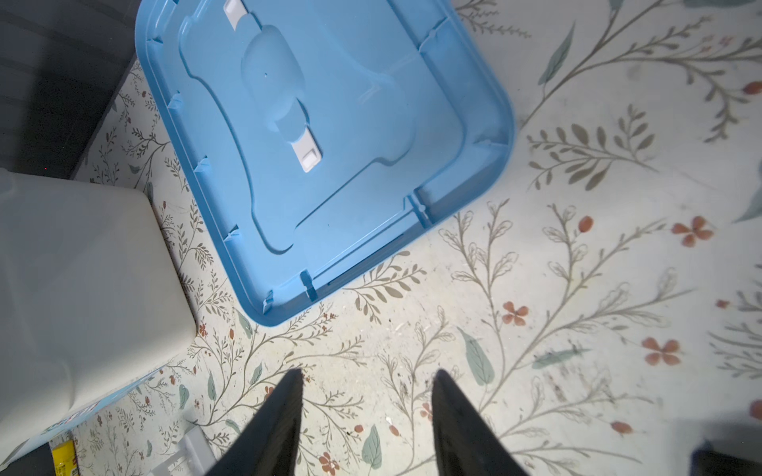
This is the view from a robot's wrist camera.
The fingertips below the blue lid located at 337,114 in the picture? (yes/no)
Yes.
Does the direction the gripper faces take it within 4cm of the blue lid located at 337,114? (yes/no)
No.
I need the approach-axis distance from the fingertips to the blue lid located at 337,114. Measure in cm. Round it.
15
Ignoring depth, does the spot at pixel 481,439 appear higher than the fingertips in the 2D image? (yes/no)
No.
